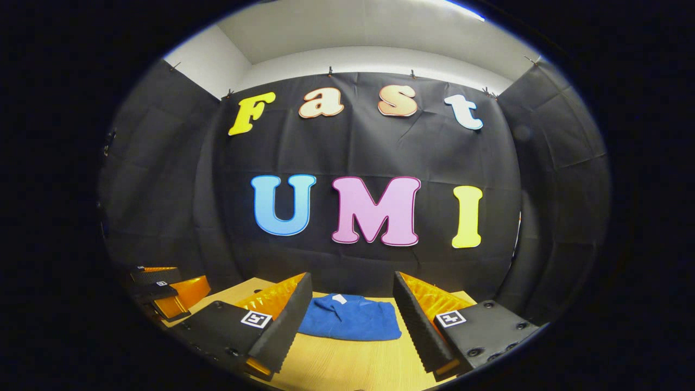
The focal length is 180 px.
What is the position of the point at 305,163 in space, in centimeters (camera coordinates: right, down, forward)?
(-20.3, -19.7, 78.4)

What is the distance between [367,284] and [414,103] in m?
1.081

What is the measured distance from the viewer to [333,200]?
29.79 inches

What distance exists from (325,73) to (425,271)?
142.6 cm

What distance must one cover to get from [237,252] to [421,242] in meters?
0.996

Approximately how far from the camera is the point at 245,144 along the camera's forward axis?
0.801 m

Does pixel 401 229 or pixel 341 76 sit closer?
pixel 401 229

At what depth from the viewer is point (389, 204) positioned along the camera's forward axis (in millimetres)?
711

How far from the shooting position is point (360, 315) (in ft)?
1.839

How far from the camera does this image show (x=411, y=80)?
76.2 cm

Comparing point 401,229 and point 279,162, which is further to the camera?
point 279,162

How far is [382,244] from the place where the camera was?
2.338 ft

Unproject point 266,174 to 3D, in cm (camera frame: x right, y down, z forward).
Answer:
(-41.1, -14.7, 78.8)

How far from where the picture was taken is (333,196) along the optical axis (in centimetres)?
75.8

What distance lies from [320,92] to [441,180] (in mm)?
844

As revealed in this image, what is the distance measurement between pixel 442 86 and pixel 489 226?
3.177 ft

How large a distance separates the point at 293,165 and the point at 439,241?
78.8 centimetres

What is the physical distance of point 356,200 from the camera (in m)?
0.736

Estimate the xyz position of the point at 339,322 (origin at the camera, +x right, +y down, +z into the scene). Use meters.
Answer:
(-0.036, 0.537, 0.504)

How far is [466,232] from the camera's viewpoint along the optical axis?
2.142 ft
